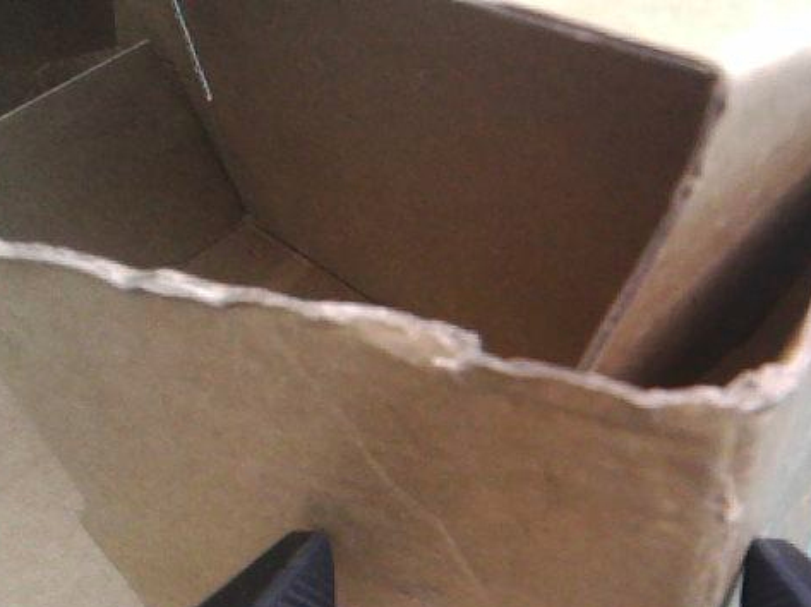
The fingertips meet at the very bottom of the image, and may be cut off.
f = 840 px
Question: The box at (x=252, y=227) sideways from the fingers: how far? Use millimeters.
Answer: The TCP must translate sideways to align with the box at (x=252, y=227), by 118mm to the left.

Question: how far ahead along the gripper direction is the box at (x=252, y=227)
Use millimeters.
Answer: To be level with the box at (x=252, y=227), the gripper must still advance 254mm.

